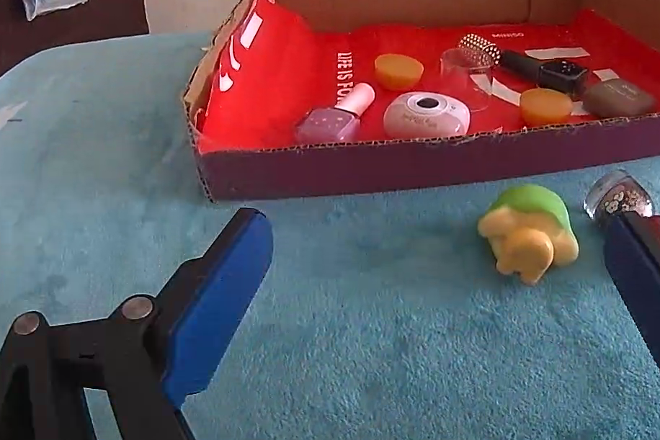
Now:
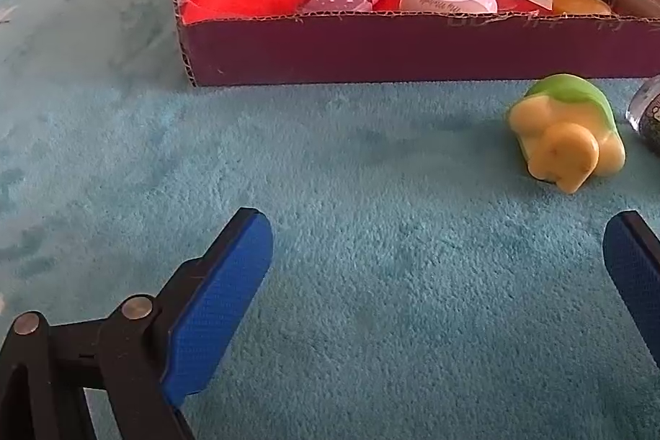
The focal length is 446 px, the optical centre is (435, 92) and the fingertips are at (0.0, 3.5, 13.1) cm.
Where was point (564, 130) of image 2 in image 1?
[524, 235]
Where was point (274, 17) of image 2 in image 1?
[279, 149]
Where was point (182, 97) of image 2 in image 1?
[202, 210]
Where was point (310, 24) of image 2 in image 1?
[309, 154]
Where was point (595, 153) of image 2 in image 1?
[550, 253]
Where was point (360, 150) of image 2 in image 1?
[359, 257]
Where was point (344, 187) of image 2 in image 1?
[348, 289]
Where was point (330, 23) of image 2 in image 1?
[326, 152]
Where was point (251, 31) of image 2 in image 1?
[259, 159]
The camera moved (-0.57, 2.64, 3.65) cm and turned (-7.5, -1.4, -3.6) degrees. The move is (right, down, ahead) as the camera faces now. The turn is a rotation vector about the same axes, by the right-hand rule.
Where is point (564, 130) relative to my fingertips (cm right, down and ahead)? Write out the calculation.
Match in image 1: (524, 235)
Lens distortion: too large to triangulate
Estimated depth ≈ 14.8 cm
Right of the camera = (x - centre x) · depth / focal length = (564 - 435) · 14.8 / 446 = 4.3 cm
Down from the camera = (y - centre y) · depth / focal length = (130 - 92) · 14.8 / 446 = 1.3 cm
From the fingertips = (right, down, depth) - fingertips = (4.3, 1.3, 14.8) - (0.0, 3.5, 13.1) = (4.3, -2.2, 1.7) cm
Would the fingertips close on that exact spot? no
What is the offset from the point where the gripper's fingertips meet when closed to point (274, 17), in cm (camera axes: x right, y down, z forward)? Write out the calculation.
Match in image 1: (279, 149)
Lens distortion: too large to triangulate
Estimated depth ≈ 17.0 cm
Right of the camera ≈ -6.5 cm
Down from the camera ≈ -3.0 cm
From the fingertips = (right, down, depth) - fingertips = (-6.5, -3.0, 17.0) - (0.0, 3.5, 13.1) = (-6.5, -6.5, 3.9) cm
Would the fingertips close on that exact spot? no
